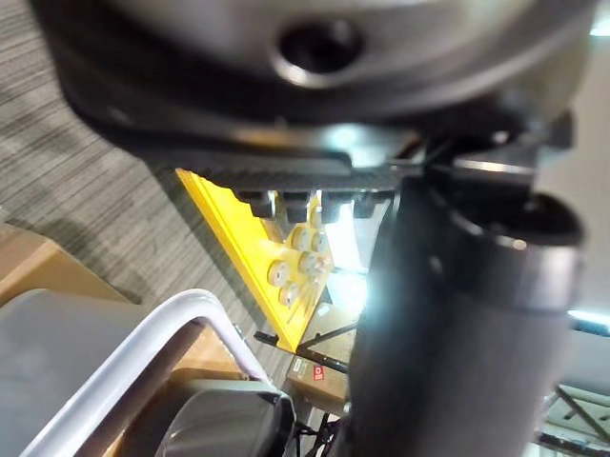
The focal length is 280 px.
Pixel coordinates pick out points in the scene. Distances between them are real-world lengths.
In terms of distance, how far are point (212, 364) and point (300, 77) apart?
38.3 centimetres

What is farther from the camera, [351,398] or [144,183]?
[144,183]

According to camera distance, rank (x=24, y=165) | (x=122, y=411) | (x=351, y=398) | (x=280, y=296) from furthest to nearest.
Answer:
(x=280, y=296)
(x=24, y=165)
(x=122, y=411)
(x=351, y=398)

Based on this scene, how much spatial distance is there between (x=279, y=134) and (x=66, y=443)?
0.337m

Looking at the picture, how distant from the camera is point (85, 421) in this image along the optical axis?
0.807ft

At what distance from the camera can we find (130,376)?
27.3cm

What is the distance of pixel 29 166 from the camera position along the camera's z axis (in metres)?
0.579

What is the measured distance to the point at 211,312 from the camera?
36.9cm

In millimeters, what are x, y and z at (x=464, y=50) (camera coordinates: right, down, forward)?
(19, -25, 36)

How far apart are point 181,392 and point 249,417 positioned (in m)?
0.162

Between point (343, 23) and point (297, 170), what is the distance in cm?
2.9

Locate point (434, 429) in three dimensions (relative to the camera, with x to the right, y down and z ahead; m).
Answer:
(0.020, 0.033, 0.051)

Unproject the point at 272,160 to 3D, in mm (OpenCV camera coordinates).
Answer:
(-9, -16, 54)

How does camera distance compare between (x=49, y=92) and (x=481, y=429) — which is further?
(x=49, y=92)

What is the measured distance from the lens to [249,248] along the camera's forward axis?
91.8 cm

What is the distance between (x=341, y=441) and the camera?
0.081 m

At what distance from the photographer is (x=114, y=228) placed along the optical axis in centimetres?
75.9

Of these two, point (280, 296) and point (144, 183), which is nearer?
point (144, 183)

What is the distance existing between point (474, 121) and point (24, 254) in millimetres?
668

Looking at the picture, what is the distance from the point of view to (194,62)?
3.7 cm

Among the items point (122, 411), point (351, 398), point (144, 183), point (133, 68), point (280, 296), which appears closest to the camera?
point (133, 68)

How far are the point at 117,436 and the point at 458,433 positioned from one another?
33.1 cm

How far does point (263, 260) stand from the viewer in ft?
3.294
